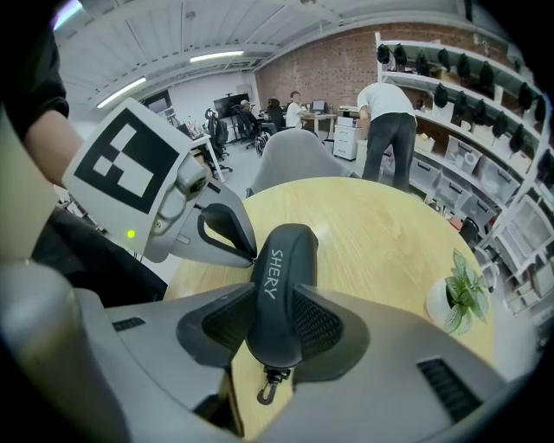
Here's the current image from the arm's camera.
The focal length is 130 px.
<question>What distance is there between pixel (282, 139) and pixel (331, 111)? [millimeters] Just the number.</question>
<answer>2921</answer>
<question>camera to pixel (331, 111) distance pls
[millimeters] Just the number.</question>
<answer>2281</answer>
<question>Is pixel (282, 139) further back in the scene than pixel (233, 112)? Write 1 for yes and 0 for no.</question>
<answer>0</answer>
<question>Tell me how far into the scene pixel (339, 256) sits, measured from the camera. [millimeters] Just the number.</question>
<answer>179</answer>
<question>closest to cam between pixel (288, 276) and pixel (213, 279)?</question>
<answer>pixel (288, 276)</answer>
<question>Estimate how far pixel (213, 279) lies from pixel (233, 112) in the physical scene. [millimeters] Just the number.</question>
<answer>5611</answer>
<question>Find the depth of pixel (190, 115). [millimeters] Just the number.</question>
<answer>3419</answer>
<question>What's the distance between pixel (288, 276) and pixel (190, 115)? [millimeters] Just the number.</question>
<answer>5900</answer>
